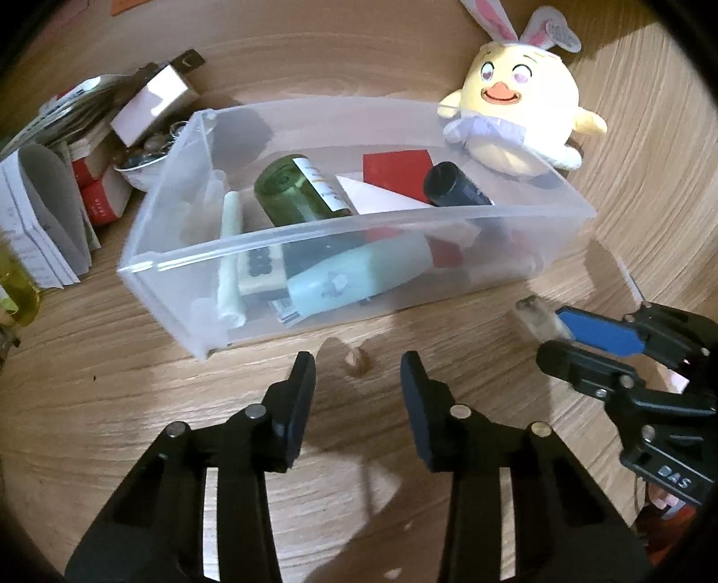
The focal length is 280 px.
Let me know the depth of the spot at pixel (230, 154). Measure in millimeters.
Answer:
Around 191 mm
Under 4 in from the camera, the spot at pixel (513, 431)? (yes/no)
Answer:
Yes
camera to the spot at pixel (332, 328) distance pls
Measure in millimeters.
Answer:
Around 151 mm
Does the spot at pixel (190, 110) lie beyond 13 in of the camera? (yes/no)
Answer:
No
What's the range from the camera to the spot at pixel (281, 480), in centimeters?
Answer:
Around 10.0 cm
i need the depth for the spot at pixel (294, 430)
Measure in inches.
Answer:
Around 2.9 in
